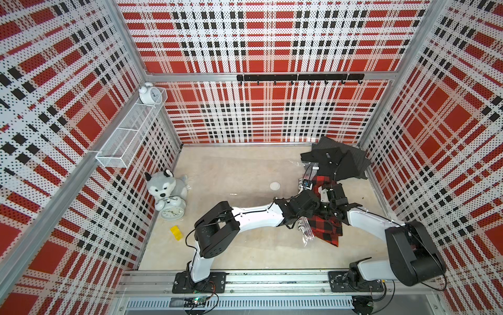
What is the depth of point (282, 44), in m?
0.823
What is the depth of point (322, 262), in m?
0.799
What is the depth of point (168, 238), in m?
0.861
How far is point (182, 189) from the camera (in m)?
0.969
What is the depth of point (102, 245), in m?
0.678
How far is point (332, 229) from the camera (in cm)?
84.5
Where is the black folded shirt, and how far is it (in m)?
(337, 160), 1.112 m
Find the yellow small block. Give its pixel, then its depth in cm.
(177, 234), 84.0 cm
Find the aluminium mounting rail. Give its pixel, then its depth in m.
(132, 283), 0.788 m
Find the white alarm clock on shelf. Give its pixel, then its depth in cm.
(150, 94), 81.0 cm
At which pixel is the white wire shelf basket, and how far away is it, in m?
(118, 151), 0.696 m
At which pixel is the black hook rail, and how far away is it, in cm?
(342, 77), 89.9 cm
